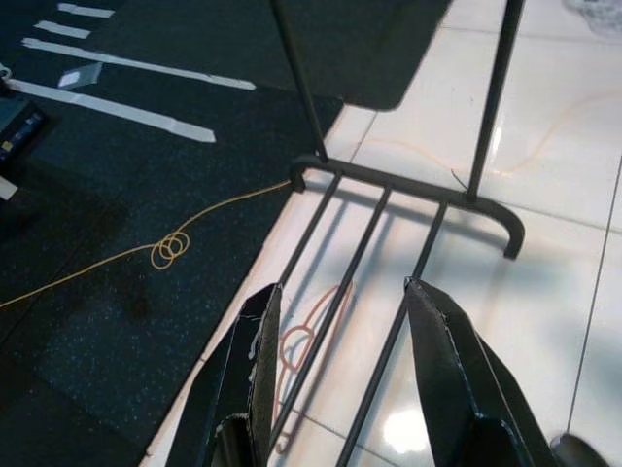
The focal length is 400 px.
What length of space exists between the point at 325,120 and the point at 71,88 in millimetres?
852

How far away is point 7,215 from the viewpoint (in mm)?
1015

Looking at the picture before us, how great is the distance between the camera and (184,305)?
80.2cm

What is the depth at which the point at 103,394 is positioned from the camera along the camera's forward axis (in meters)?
0.738

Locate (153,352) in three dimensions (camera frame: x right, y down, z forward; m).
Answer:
(-0.316, 0.231, 0.762)

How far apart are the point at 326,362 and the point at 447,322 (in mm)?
649

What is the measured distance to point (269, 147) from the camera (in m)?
0.965

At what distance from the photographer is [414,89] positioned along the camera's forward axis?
38.61 inches

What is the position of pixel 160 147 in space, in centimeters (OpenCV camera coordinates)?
(-40.8, -22.6, 103.5)

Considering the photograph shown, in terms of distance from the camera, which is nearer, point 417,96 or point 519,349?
point 519,349

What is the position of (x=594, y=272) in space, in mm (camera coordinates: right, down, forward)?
(483, 69, 684)

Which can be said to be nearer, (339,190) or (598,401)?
(598,401)

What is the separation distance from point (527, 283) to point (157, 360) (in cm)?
69.5

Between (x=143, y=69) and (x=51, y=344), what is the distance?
0.838 m

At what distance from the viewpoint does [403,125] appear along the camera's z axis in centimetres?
93.2

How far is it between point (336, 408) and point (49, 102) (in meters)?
1.244

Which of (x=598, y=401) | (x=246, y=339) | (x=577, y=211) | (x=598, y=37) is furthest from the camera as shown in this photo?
(x=598, y=37)

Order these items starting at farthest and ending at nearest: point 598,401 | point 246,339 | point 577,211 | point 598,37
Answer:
1. point 598,37
2. point 577,211
3. point 598,401
4. point 246,339

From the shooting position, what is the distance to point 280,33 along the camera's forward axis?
1.784ft

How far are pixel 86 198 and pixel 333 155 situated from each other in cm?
63.2

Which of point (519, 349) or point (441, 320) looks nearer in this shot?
point (441, 320)

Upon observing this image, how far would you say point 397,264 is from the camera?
0.767 meters

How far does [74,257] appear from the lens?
2.995 ft
